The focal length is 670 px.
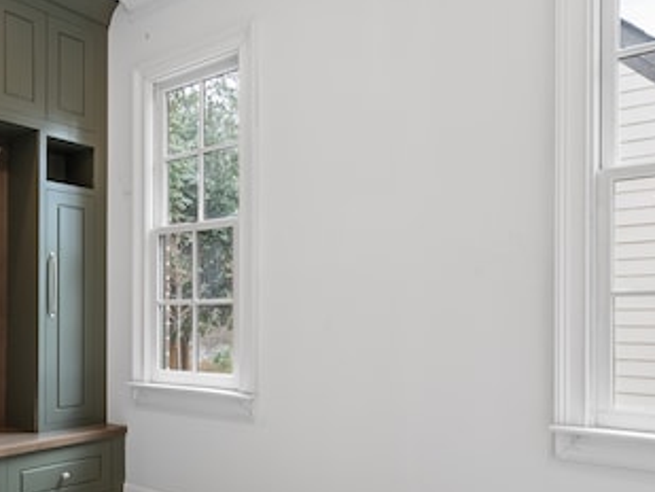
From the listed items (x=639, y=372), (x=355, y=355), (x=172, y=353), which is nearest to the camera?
(x=639, y=372)

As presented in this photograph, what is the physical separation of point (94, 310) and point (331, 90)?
72.1 inches

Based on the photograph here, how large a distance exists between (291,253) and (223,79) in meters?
1.11

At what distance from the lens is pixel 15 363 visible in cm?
345

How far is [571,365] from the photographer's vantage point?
8.21 feet

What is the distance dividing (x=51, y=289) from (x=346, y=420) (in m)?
1.77

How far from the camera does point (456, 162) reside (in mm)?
2798

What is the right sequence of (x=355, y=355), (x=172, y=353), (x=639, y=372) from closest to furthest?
(x=639, y=372), (x=355, y=355), (x=172, y=353)

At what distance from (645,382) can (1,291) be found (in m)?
3.09

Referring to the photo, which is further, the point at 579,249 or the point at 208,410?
the point at 208,410

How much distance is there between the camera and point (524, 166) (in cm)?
267

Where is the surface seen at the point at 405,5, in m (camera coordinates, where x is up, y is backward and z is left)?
(0.97, -2.97, -0.29)

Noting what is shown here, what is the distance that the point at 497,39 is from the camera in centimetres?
277

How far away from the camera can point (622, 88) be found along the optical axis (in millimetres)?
2623

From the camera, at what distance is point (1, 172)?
3.58 meters

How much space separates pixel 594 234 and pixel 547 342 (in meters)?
0.40

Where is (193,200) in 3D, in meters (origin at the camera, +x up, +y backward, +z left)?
(0.25, -3.65, 0.74)

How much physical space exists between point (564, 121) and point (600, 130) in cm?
13

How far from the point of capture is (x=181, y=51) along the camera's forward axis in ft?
12.0

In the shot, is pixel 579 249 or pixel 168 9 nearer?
pixel 579 249

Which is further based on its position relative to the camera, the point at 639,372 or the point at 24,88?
the point at 24,88

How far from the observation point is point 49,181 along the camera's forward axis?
147 inches

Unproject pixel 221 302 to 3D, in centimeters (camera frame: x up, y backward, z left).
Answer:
(-30, -346, 56)
